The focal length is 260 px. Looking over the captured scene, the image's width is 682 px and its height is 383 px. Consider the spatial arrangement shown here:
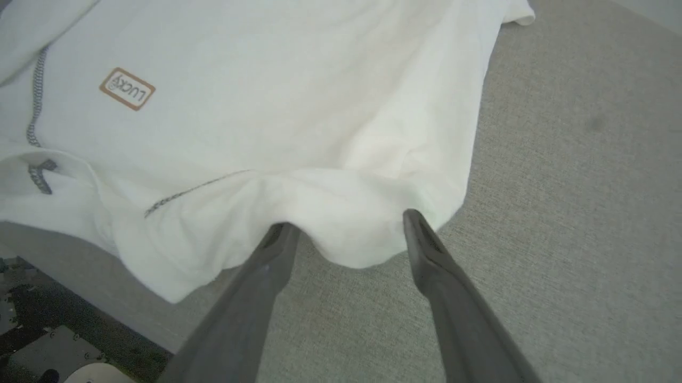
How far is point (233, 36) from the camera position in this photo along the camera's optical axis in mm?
191

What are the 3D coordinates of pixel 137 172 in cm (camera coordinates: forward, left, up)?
(15.9, 12.6, 1.2)

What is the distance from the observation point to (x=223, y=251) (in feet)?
0.38

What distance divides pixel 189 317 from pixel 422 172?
150mm

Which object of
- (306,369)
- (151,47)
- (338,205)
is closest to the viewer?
(338,205)

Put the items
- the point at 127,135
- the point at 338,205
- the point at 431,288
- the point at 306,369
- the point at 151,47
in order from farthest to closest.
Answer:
the point at 151,47 > the point at 127,135 > the point at 306,369 > the point at 338,205 > the point at 431,288

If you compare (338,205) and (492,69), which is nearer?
(338,205)

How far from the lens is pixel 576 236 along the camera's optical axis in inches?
6.35

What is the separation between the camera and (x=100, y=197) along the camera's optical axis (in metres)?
0.14

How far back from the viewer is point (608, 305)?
150 mm

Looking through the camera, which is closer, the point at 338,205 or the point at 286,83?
the point at 338,205

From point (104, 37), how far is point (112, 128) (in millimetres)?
86

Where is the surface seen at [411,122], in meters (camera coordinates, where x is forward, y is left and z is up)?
(0.149, -0.041, 0.039)

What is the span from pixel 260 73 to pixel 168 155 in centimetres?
8.2

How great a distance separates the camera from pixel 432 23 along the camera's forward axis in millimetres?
173

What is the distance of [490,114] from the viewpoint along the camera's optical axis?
0.18 meters

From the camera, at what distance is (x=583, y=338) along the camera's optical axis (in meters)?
0.14

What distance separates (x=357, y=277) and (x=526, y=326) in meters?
0.10

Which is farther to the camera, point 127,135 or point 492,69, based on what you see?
point 492,69

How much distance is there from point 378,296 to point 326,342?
0.04m

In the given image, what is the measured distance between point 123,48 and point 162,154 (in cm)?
9.9

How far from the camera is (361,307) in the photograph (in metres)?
0.14

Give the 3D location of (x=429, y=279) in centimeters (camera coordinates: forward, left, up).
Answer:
(7.9, -2.7, -2.7)
